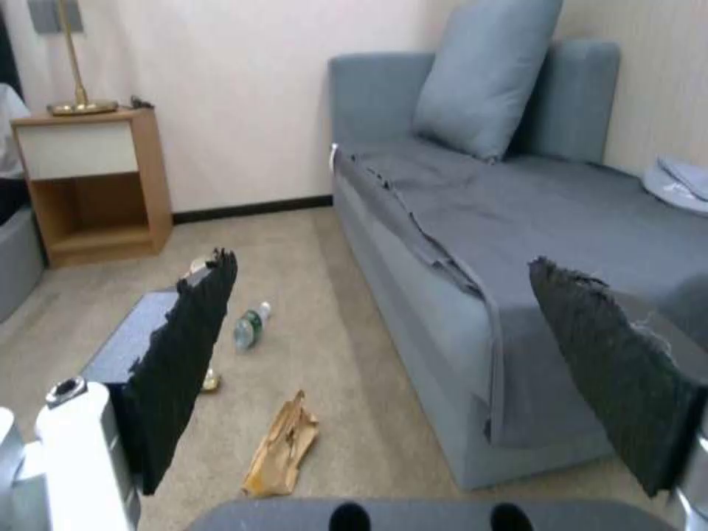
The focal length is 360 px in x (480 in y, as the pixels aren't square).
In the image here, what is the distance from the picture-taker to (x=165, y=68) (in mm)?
1638

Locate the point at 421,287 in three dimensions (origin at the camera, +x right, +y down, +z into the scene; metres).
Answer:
(0.125, 0.027, 0.677)

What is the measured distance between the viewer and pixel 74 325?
112.0cm

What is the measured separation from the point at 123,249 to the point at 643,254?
1.710 meters

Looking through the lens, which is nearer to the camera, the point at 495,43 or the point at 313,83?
the point at 495,43

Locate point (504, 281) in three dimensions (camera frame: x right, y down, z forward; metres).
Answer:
(0.234, 0.015, 0.561)

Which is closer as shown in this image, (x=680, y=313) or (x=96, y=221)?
(x=680, y=313)

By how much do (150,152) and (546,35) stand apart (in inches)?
61.41

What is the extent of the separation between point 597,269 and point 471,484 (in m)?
0.359

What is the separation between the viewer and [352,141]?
173.6cm

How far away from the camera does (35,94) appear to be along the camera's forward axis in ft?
5.051

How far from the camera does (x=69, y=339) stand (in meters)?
1.059

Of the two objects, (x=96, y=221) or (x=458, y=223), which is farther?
(x=96, y=221)

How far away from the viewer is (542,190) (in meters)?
0.940

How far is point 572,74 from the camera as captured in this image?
113.2cm

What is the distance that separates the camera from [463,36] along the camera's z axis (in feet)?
4.630

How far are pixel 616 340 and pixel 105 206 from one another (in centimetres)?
200.3
